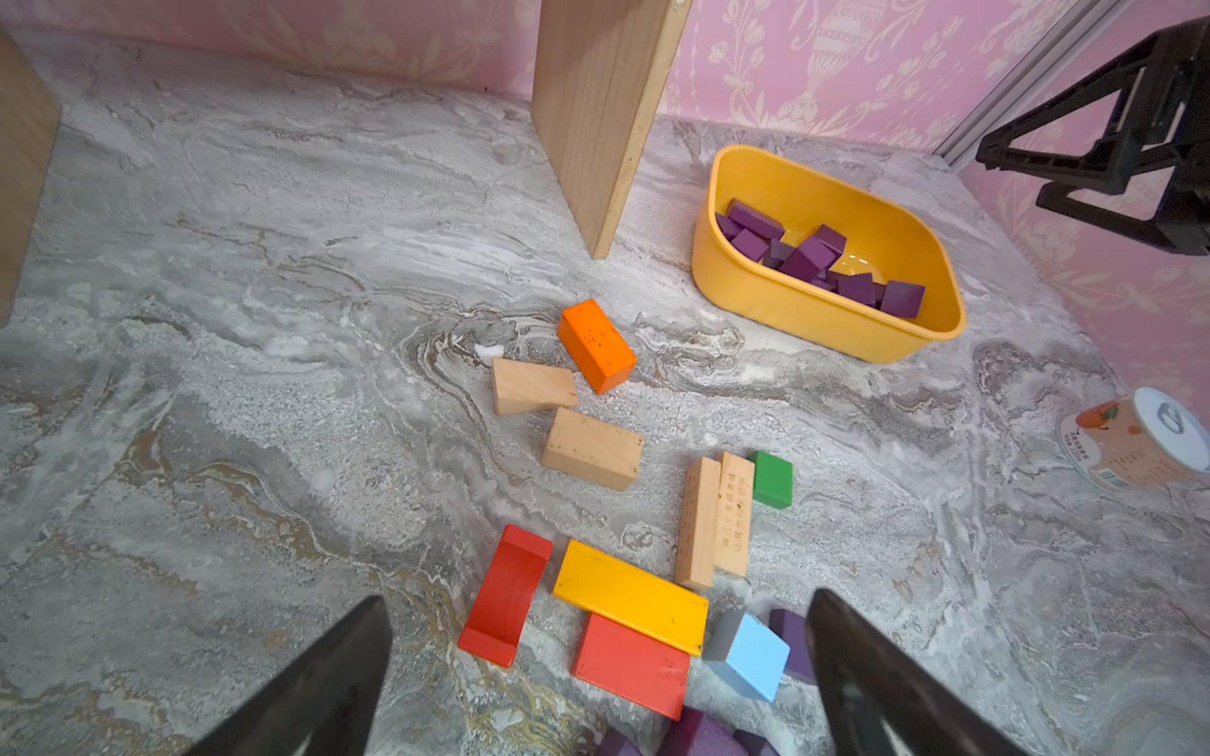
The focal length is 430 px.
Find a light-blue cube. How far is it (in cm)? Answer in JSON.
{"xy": [745, 654], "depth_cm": 23.0}
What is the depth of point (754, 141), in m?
0.560
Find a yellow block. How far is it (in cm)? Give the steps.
Pixel: (602, 586)
Edges: (562, 567), (705, 628)
Size in the image = sqrt((705 - 562)**2 + (628 - 567)**2) = 155 px
Actual size ~ 8.9 cm
Distance = focal length * actual size / size in the image = 430 * 8.9 / 155 = 24.7 cm
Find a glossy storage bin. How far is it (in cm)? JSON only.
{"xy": [897, 250], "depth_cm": 45.0}
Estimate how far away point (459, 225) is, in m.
0.366
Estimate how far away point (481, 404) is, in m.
0.295
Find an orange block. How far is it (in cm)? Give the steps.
Pixel: (590, 337)
Edges: (572, 307), (620, 383)
Size in the image = sqrt((620 - 572)**2 + (383 - 307)**2) = 90 px
Actual size ~ 6.4 cm
Distance = focal length * actual size / size in the image = 430 * 6.4 / 90 = 30.6 cm
